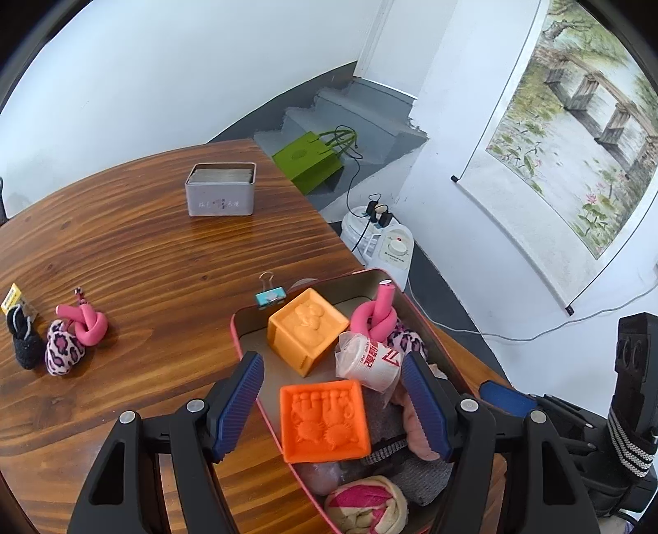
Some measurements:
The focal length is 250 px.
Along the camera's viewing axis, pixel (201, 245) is 31.6 centimetres out.
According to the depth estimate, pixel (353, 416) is 14.5 centimetres from the camera.
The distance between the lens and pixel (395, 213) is 143.4 centimetres.
